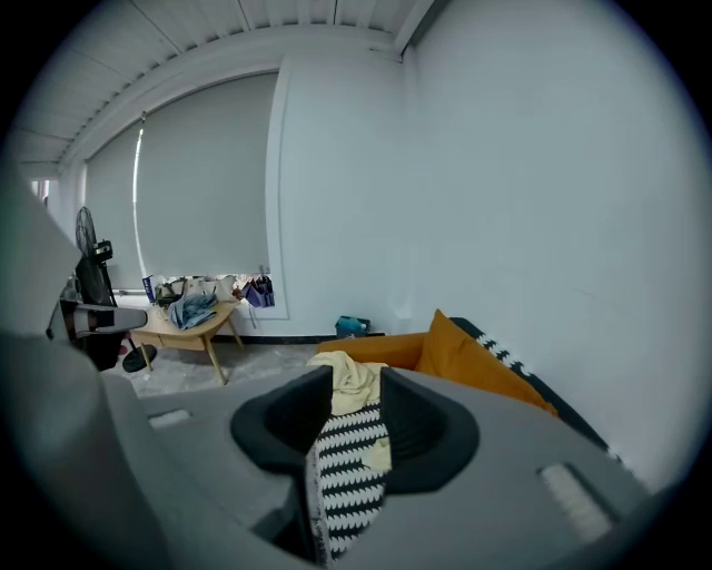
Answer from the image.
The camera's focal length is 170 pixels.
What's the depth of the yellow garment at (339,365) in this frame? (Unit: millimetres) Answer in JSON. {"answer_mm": 608}
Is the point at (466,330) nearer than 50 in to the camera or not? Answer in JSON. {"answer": true}
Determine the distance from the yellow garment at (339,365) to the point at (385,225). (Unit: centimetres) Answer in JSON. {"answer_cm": 102.0}
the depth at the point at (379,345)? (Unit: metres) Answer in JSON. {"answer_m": 0.718}
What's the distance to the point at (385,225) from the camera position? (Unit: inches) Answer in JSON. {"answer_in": 48.3}
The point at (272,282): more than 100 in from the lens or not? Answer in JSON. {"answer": false}
